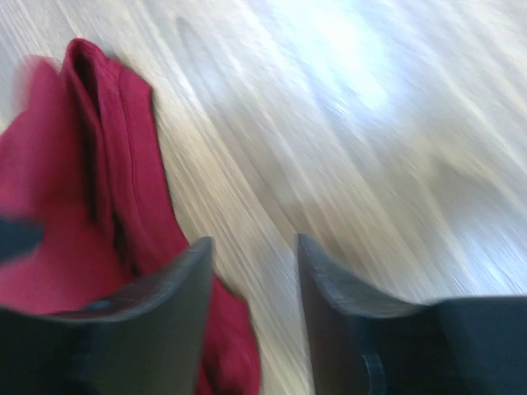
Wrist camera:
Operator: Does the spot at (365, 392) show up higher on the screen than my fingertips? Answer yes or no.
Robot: no
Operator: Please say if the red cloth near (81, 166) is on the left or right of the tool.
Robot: left
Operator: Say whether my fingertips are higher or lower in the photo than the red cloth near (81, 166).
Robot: lower
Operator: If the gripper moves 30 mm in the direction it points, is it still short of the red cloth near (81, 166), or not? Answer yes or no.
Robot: yes
